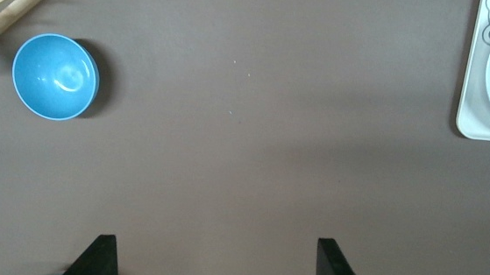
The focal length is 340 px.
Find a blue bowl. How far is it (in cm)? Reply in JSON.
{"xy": [54, 71], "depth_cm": 56.0}
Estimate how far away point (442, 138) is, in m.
0.576
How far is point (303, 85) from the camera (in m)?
0.568
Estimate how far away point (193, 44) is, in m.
0.562
